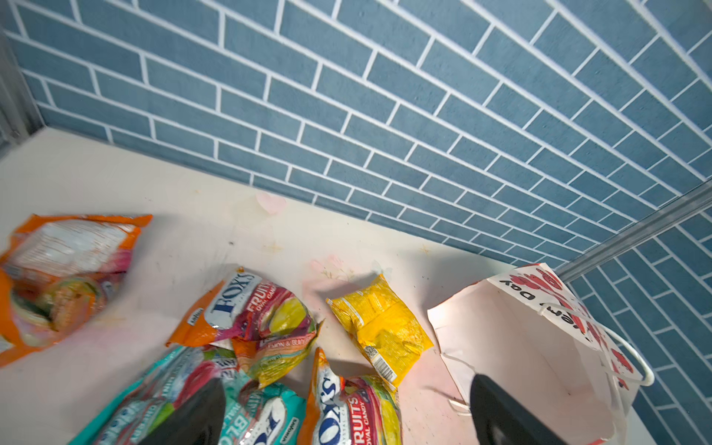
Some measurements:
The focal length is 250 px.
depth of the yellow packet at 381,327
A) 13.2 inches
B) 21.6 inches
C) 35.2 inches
A) 13.2 inches

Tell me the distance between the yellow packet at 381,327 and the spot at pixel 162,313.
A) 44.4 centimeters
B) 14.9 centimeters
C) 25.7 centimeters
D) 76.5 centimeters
C) 25.7 centimeters

